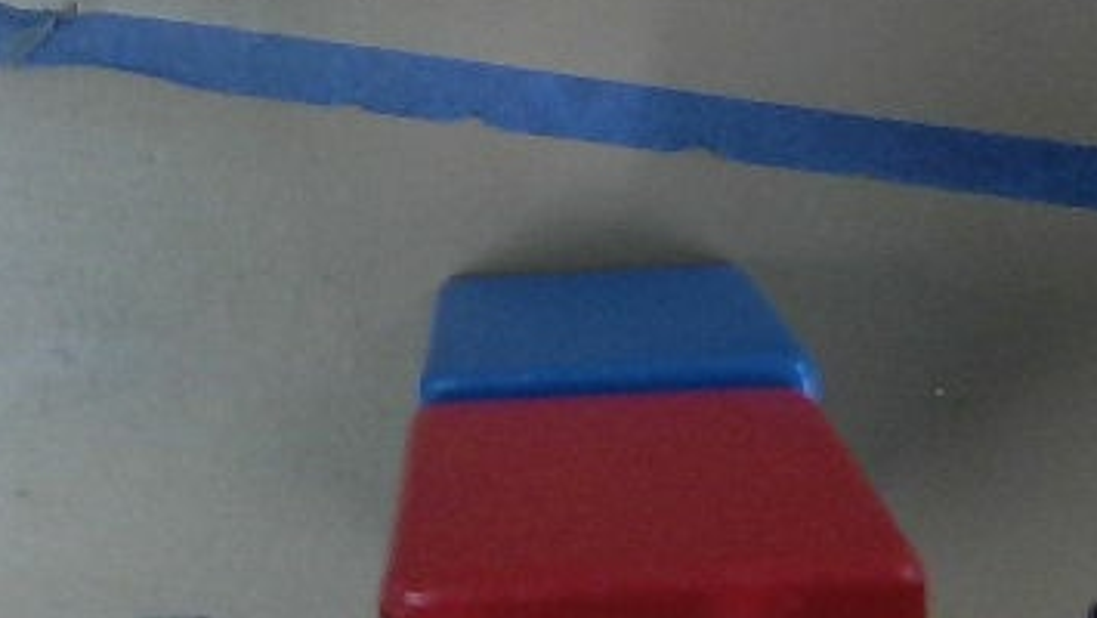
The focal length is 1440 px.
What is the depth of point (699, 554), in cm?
13.4
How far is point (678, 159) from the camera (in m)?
0.221
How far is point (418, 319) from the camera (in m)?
0.224
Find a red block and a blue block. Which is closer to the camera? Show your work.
Red block: at (656, 597), depth ≈ 12.9 cm
Blue block: at (662, 329), depth ≈ 19.2 cm
Comparison: 12.9 < 19.2
Closer to the camera: red block
